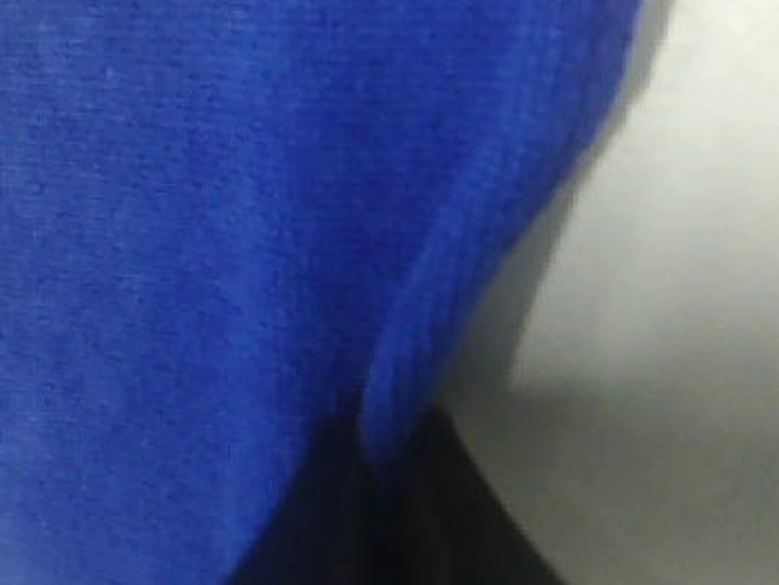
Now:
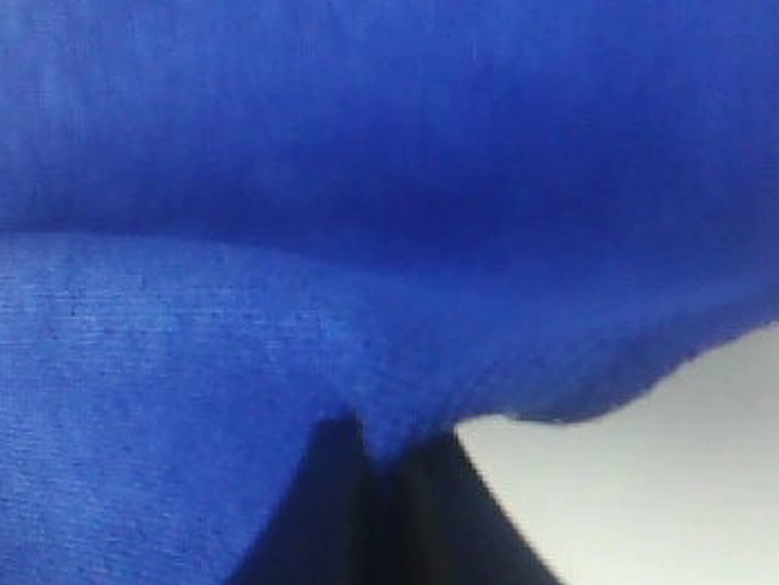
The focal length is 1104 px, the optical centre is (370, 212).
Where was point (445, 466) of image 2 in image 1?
on the gripper
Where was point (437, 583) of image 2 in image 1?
on the gripper
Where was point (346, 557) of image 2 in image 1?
on the gripper
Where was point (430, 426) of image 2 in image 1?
on the gripper
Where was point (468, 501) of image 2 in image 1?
on the gripper
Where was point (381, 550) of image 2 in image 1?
on the gripper
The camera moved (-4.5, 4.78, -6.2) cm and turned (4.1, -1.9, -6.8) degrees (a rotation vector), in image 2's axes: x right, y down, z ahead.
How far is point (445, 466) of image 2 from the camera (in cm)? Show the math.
Match in image 1: it moves with the camera, so can't triangulate
Depth ≈ 10.3 cm
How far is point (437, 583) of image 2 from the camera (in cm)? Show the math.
Match in image 1: it moves with the camera, so can't triangulate
Depth ≈ 8.4 cm
